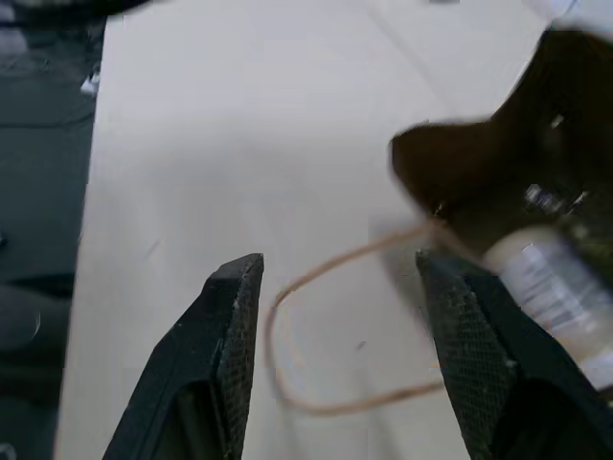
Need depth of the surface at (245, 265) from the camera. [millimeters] 85
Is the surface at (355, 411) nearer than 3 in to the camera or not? no
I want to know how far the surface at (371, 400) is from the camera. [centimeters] 19.8
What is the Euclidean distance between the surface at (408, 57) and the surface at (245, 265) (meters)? 0.454
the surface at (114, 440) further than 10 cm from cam no
